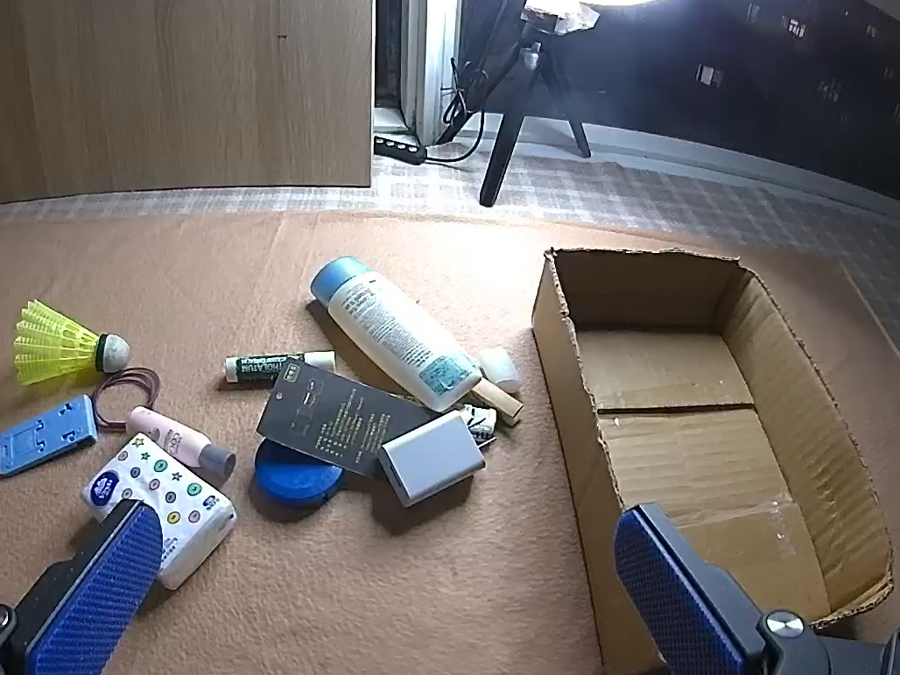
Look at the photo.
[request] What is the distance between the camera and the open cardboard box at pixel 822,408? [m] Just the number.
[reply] 0.250
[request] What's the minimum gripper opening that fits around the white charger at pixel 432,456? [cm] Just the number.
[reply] 3.4
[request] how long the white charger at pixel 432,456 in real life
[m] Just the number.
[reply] 0.049
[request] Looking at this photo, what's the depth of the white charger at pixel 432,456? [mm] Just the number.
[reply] 269
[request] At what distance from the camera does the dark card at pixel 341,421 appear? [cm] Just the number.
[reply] 28.9
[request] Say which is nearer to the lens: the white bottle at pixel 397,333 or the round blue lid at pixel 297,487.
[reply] round blue lid
